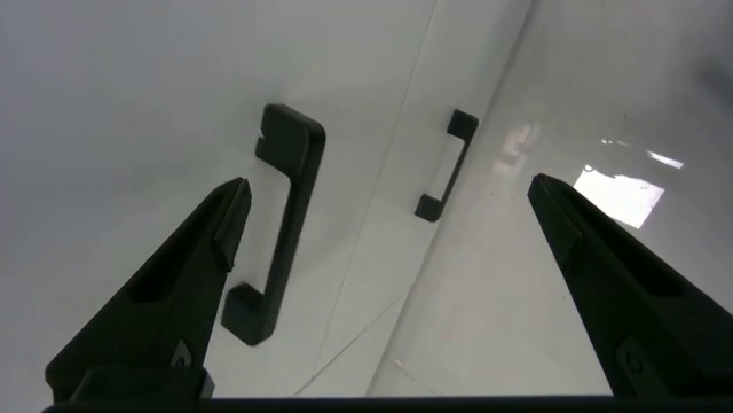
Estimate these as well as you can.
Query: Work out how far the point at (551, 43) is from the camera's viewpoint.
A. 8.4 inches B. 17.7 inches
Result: B.
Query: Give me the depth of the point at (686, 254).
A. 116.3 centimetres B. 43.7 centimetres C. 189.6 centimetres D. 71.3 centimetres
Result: B.
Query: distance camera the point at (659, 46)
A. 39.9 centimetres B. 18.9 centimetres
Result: A.
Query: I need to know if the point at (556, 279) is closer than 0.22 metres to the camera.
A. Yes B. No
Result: B.
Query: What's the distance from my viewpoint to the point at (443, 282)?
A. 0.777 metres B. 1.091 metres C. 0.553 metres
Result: C.
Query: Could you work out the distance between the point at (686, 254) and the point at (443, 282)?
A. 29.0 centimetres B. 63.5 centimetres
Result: A.
